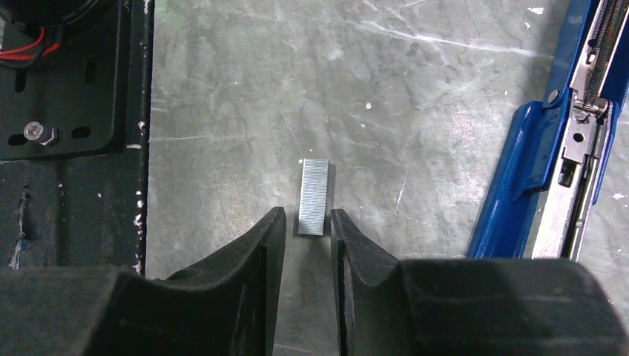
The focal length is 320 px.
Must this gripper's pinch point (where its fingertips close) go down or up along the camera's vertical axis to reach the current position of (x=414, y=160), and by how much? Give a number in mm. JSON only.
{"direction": "up", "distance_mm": 26}

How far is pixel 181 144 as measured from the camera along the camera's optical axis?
0.17m

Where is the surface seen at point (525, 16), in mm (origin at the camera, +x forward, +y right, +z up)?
(166, 107, 83)

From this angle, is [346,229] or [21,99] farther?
[21,99]

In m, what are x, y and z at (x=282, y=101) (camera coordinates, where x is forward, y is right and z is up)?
(0.169, -0.020, 0.039)

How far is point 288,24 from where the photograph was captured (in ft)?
0.58

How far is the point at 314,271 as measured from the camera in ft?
0.49

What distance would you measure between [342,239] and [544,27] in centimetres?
15.8

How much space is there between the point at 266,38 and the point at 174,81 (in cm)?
5.6

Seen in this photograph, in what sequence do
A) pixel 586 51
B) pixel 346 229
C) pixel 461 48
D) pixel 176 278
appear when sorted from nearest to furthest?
1. pixel 176 278
2. pixel 346 229
3. pixel 586 51
4. pixel 461 48

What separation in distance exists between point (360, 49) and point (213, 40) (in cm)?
8.2

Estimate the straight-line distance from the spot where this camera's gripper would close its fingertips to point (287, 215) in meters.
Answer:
0.01

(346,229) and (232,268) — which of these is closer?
(232,268)

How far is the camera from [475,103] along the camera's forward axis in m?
0.16

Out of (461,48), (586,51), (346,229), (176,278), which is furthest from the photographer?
(461,48)

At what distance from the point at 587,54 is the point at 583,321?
0.15 metres

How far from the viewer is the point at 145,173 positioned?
167 millimetres

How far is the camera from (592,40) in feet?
0.45

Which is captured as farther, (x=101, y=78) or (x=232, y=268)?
(x=101, y=78)

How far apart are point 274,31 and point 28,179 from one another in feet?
0.50

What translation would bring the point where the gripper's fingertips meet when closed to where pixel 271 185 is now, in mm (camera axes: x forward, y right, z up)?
(11, -19, 14)

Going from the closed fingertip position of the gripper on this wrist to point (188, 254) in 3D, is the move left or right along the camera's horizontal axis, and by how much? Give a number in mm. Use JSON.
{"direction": "left", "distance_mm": 59}

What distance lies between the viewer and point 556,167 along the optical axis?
0.12m

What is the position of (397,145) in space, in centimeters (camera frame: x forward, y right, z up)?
(15.8, 3.8, 1.5)

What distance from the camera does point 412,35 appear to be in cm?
16.9

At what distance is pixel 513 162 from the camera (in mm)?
145
